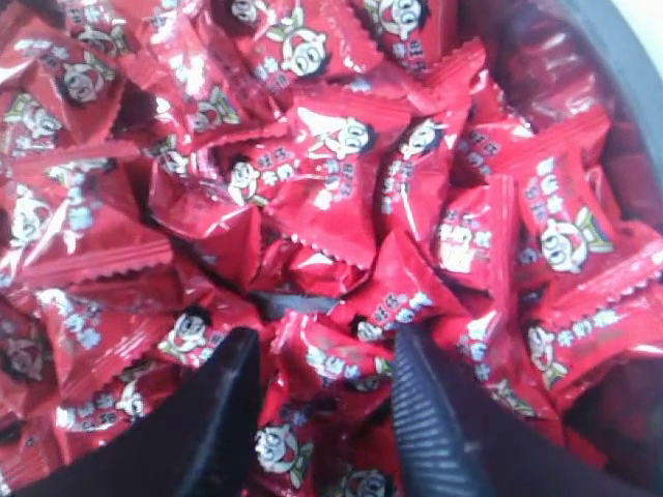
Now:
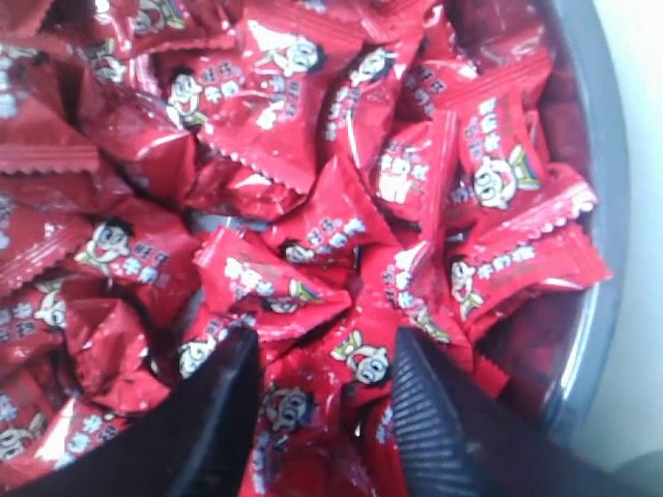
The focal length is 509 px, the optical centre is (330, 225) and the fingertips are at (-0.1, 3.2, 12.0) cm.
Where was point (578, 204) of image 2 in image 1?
[659, 263]
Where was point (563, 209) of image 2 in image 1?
[642, 270]
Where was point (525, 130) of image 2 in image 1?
[590, 191]
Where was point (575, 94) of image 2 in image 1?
[640, 144]
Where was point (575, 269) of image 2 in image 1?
out of view
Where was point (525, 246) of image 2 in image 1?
[606, 310]
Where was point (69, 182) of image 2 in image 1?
[147, 278]
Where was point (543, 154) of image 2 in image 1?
[612, 214]
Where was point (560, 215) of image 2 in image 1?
[640, 277]
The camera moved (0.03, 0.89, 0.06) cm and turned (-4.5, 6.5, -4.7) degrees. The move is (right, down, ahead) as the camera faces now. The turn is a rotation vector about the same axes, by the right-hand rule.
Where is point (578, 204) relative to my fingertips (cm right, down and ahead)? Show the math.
Match in image 1: (659, 263)
Lens distortion: small
Without the rotation = (659, 263) rotated by (4.5, -6.5, 4.7) degrees = (579, 245)
Shift in y = 245 − 204 = 41 px
Pixels from centre = 245 − 225 = 20 px
Depth = (focal length × move down − pixels from centre × move ahead) / shift = (509 × 0.89 − 20 × 0.06) / 41 = (453.01 − 1.2) / 41 = 451.81 / 41 = 11.0 cm
Right of the camera = (x − centre x) × depth / focal length = (578 − 330) × 11.0 / 509 = 5.4 cm
Down from the camera = (y − centre y) × depth / focal length = (204 − 225) × 11.0 / 509 = -0.5 cm
Offset = (right, down, depth) − fingertips = (5.4, -0.5, 11.0) − (-0.1, 3.2, 12.0) = (5.5, -3.7, -1.0) cm
Between the fingers? no
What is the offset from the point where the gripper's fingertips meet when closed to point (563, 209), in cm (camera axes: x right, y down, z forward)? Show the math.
Match in image 1: (642, 270)
Lens distortion: small
Without the rotation = (642, 270) rotated by (4.5, -6.5, 4.7) degrees = (563, 250)
Shift in y = 250 − 209 = 41 px
Pixels from centre = 250 − 225 = 25 px
Depth = (focal length × move down − pixels from centre × move ahead) / shift = (509 × 0.89 − 25 × 0.06) / 41 = (453.01 − 1.5) / 41 = 451.51 / 41 = 11.0 cm
Right of the camera = (x − centre x) × depth / focal length = (563 − 330) × 11.0 / 509 = 5.0 cm
Down from the camera = (y − centre y) × depth / focal length = (209 − 225) × 11.0 / 509 = -0.3 cm
Offset = (right, down, depth) − fingertips = (5.0, -0.3, 11.0) − (-0.1, 3.2, 12.0) = (5.1, -3.5, -1.0) cm
Between the fingers? no
